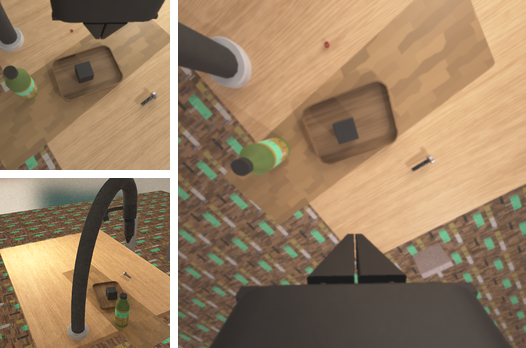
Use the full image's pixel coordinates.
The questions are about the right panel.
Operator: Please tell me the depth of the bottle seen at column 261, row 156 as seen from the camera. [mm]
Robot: It's 299mm away.
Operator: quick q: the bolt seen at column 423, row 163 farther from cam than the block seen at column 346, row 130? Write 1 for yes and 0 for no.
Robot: 1
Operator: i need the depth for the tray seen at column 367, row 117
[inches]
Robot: Its depth is about 15.4in.
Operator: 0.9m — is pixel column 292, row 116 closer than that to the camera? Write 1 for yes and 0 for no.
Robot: 1
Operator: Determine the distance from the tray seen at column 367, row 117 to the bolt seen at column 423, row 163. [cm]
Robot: ~18.8cm
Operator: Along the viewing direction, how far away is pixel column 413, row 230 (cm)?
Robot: Depth: 51.4cm.
